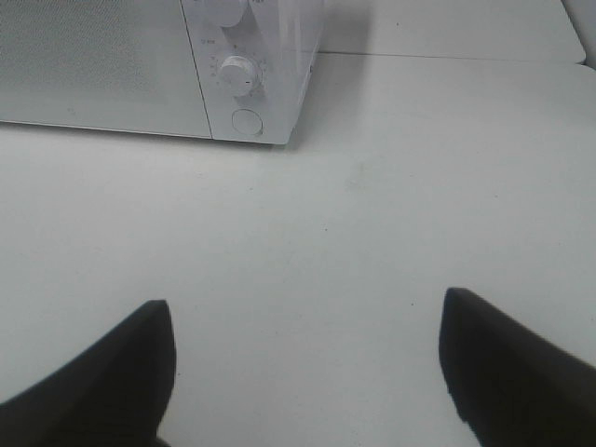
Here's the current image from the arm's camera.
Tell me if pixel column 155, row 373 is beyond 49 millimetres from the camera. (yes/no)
yes

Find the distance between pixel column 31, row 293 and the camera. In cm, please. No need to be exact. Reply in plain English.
The z-distance from the camera to pixel column 31, row 293 is 42 centimetres.

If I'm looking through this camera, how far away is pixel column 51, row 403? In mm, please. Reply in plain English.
Pixel column 51, row 403 appears at a camera distance of 67 millimetres.

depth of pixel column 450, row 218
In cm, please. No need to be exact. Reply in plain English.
The z-distance from the camera to pixel column 450, row 218 is 48 centimetres.

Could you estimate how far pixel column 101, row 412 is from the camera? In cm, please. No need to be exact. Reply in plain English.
From the lens, pixel column 101, row 412 is about 9 centimetres away.

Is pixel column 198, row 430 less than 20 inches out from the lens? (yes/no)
yes

